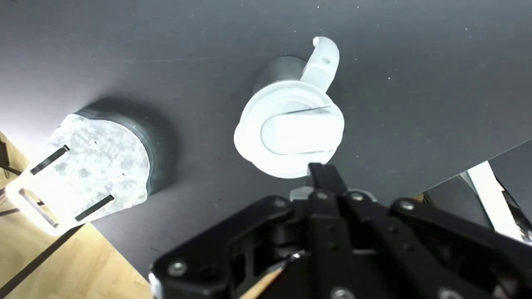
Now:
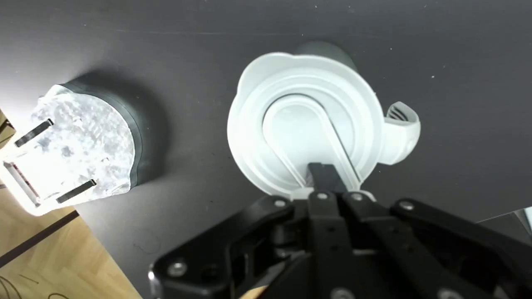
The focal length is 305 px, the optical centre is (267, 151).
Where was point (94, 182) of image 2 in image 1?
[112, 197]
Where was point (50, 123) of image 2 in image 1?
[66, 149]
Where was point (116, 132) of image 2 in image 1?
[131, 150]
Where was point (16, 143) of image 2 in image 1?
[32, 171]
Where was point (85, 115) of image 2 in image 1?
[100, 138]
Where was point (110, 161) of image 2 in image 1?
[127, 176]
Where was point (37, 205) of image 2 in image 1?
[55, 225]
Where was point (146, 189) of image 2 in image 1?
[160, 197]
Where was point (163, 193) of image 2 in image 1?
[176, 198]
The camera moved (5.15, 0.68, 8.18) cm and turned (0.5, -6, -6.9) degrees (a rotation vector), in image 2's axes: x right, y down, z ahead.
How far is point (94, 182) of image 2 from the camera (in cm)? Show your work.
Match in image 1: (112, 197)
Lens distortion: small
With the camera's turn undone = (112, 197) rotated by (-0.5, 6, 6.9) degrees = (146, 181)
Shift in x = 146 - 94 = 52 px
Pixels from centre = 146 - 267 = -121 px
Depth = (focal length × move right - pixels from centre × move ahead) / shift = (305 × 5.15 - (-121) × 8.18) / 52 = (1570.75 - (-989.78)) / 52 = 2560.53 / 52 = 49.2 cm
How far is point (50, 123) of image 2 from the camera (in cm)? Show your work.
Match in image 1: (66, 149)
Lens distortion: small
With the camera's turn undone = (66, 149) rotated by (-0.5, 6, 6.9) degrees = (110, 131)
Shift in x = 110 - 50 = 60 px
Pixels from centre = 110 - 267 = -157 px
Depth = (focal length × move right - pixels from centre × move ahead) / shift = (305 × 5.15 - (-157) × 8.18) / 60 = (1570.75 - (-1284.26)) / 60 = 2855.01 / 60 = 47.6 cm
